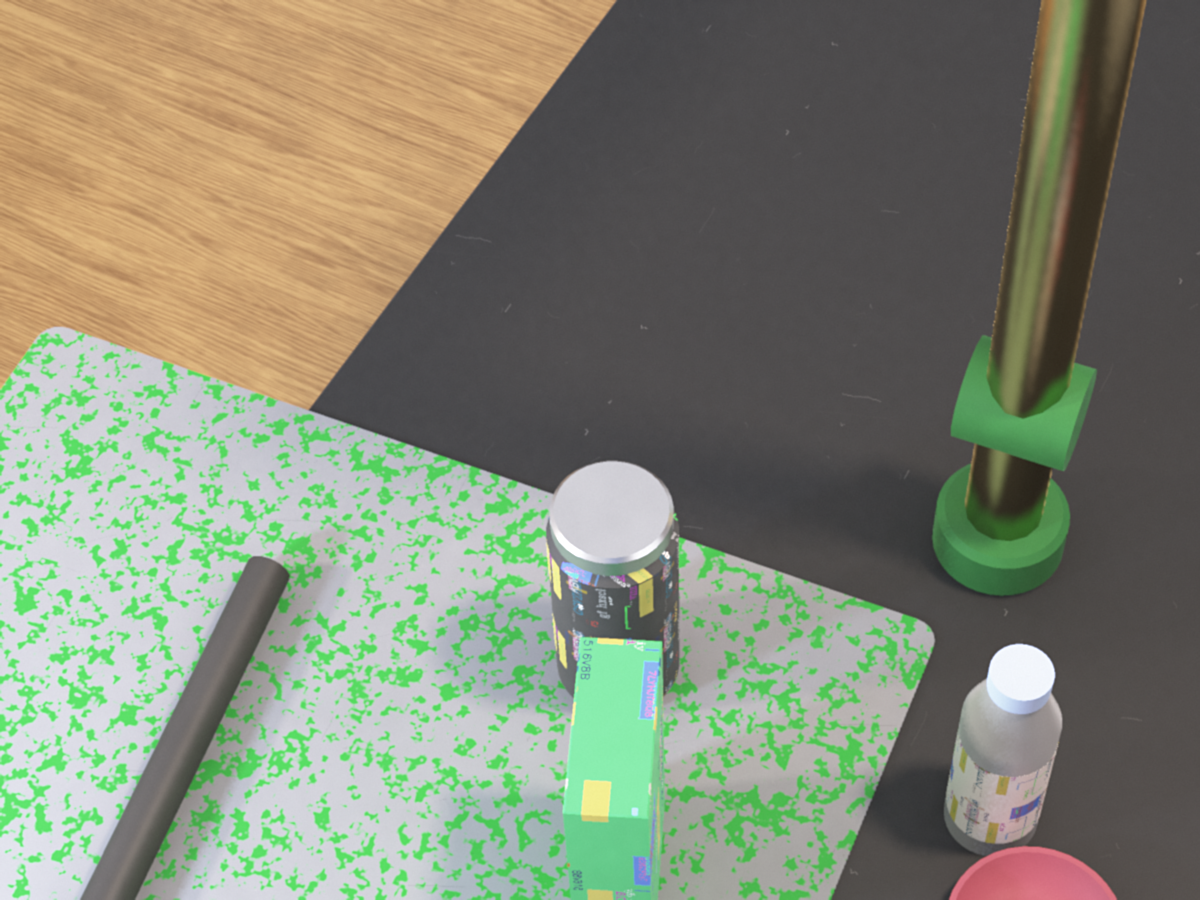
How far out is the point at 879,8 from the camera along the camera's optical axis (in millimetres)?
1606

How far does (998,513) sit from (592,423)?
24.9 cm

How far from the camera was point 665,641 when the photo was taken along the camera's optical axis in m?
1.26

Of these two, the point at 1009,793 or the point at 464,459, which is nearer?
the point at 1009,793

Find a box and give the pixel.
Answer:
[616,772]

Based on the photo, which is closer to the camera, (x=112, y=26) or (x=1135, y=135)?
(x=1135, y=135)

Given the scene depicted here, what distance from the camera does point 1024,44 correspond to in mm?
1584

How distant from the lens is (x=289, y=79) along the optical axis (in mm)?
2692

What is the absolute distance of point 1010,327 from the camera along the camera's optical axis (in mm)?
1179

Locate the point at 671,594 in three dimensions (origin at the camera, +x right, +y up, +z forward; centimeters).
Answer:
(3.6, -7.2, 123.5)

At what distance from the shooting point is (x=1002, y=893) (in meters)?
1.24

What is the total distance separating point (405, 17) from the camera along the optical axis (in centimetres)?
274.2

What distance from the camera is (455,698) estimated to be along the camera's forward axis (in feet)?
4.32

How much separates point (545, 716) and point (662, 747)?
115 mm

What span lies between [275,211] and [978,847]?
4.929 feet

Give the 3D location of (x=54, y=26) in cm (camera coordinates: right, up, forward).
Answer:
(-60.7, 47.2, 274.9)

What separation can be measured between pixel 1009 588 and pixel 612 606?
24.9 centimetres

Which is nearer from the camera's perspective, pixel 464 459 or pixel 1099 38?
pixel 1099 38
